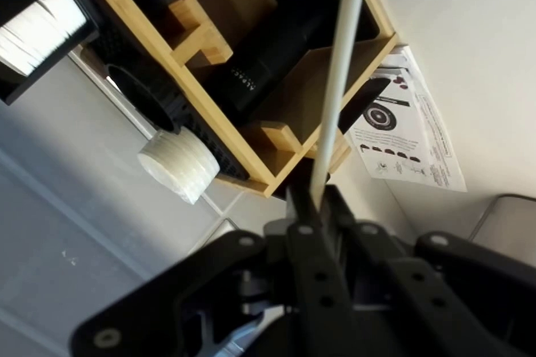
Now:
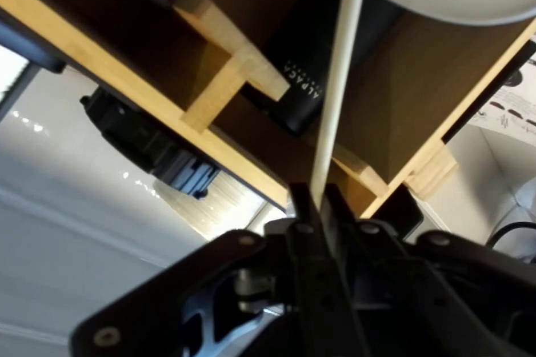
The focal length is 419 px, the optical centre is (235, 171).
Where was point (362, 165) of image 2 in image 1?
[283, 125]
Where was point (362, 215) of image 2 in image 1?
[286, 165]
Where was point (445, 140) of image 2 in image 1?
[341, 132]
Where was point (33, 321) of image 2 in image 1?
[11, 302]
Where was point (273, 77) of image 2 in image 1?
[223, 44]
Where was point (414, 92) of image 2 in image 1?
[316, 100]
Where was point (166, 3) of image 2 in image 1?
out of view
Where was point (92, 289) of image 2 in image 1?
[68, 278]
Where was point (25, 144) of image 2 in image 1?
[43, 131]
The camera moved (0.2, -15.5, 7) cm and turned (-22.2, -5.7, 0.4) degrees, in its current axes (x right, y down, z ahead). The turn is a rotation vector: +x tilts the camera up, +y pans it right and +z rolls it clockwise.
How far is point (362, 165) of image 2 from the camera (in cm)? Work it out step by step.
In image 1: (283, 125)
Lens distortion: small
Corrected for the turn = (283, 125) rotated by (22.2, 5.7, -0.4) degrees = (335, -60)
Parallax in y = -60 - 165 = -225 px
Pixels from centre = -60 - 171 = -231 px
Depth = (focal length × move down - pixels from centre × move ahead) / parallax = (419 × (-15.5) - (-231) × 7) / (-225) = (-6494.5 - (-1617)) / (-225) = -4877.5 / (-225) = 21.7 cm
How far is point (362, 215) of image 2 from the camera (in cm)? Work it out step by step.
In image 1: (286, 165)
Lens distortion: small
Corrected for the turn = (286, 165) rotated by (22.2, 5.7, -0.4) degrees = (335, -10)
Parallax in y = -10 - 215 = -225 px
Pixels from centre = -10 - 171 = -181 px
Depth = (focal length × move down - pixels from centre × move ahead) / parallax = (419 × (-15.5) - (-181) × 7) / (-225) = (-6494.5 - (-1267)) / (-225) = -5227.5 / (-225) = 23.2 cm
